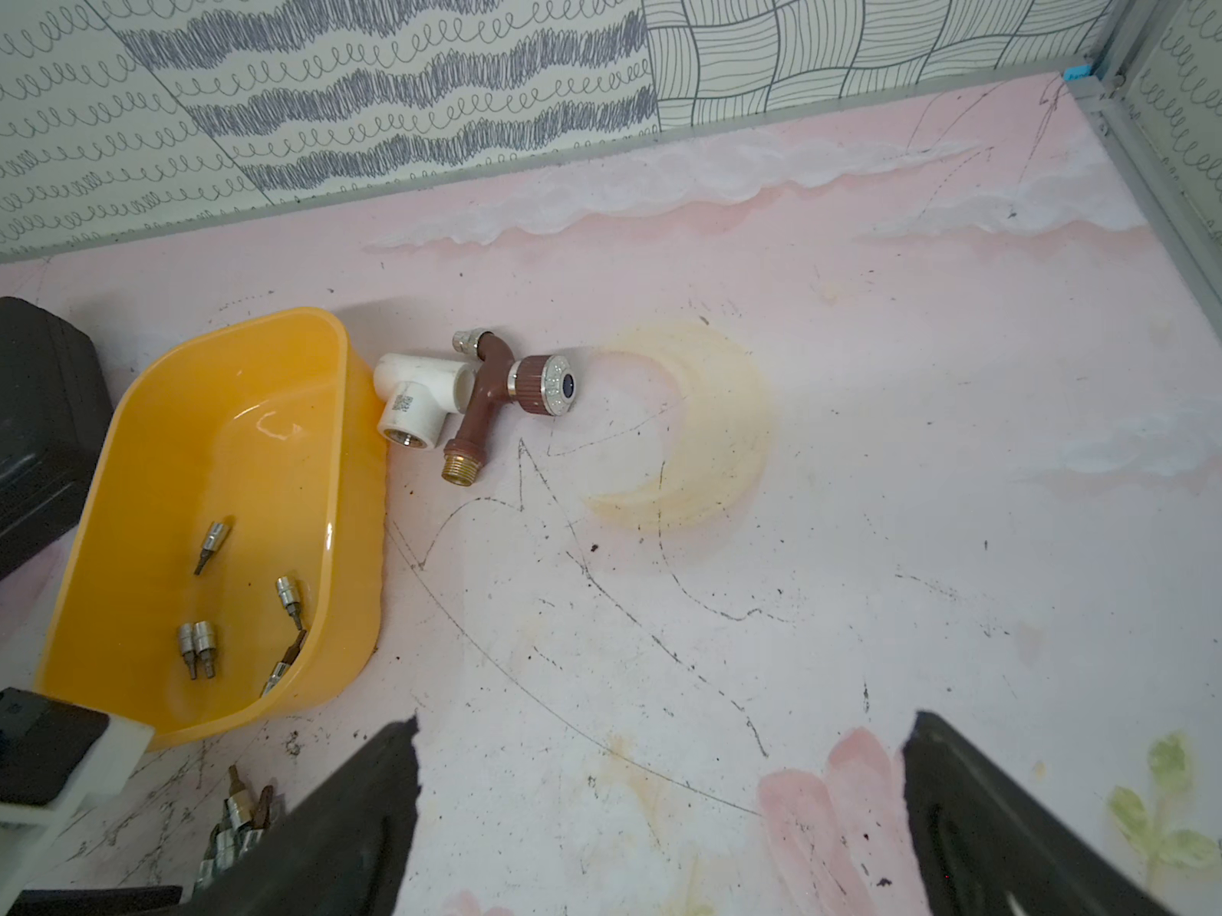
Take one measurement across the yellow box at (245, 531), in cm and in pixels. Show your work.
Real span ≈ 18.4 cm
Opposite edges: (91, 487), (381, 570)
Span in the image = sqrt((381 - 91)^2 + (570 - 487)^2) = 302 px
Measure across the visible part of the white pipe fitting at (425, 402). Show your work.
Real span ≈ 5.7 cm
Opposite edges: (380, 397), (466, 407)
Span in the image = sqrt((466 - 380)^2 + (407 - 397)^2) = 87 px
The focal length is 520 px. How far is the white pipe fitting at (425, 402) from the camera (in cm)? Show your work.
Depth = focal length * real span / span in the image = 520 * 5.7 / 87 = 34.1 cm
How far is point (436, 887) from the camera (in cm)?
26.0
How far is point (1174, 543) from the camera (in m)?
0.27
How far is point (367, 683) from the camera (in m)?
0.31
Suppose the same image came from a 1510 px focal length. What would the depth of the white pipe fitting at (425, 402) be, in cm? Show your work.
Depth = focal length * real span / span in the image = 1510 * 5.7 / 87 = 98.9 cm
